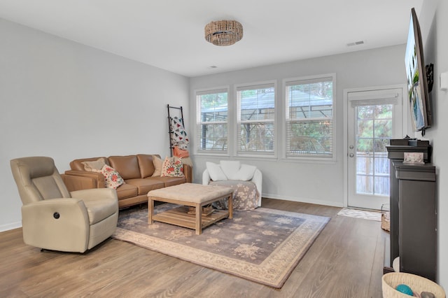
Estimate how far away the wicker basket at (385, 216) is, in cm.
347.1
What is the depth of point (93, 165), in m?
4.078
